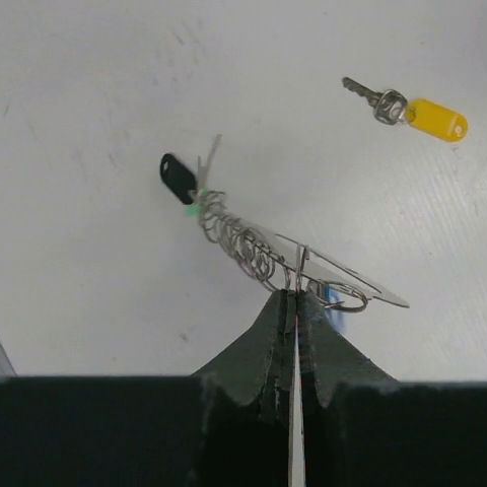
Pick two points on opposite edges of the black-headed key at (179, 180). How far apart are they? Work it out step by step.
True size ≈ 3.9 cm
Opposite edges: (160, 161), (193, 194)
Apparent size = √((193 - 160)² + (194 - 161)²) = 47 px
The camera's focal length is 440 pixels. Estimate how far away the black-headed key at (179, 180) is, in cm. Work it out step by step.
Depth = focal length · true size / apparent size = 440 · 3.9 / 47 = 36.5 cm
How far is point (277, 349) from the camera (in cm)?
9.3
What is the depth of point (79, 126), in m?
0.373
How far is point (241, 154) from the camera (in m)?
0.361
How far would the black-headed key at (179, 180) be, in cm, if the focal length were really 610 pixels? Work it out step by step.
Depth = focal length · true size / apparent size = 610 · 3.9 / 47 = 50.6 cm
